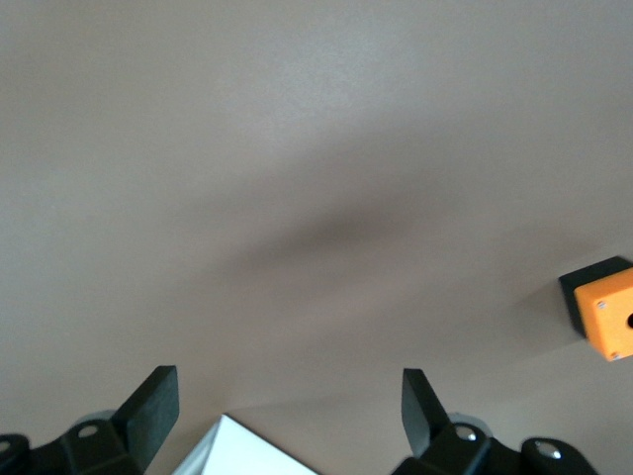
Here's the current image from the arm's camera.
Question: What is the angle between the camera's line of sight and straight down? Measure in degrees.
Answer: 18 degrees

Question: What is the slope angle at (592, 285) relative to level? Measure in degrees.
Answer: 84 degrees

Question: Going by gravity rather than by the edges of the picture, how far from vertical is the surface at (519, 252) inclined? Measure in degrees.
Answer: 90 degrees

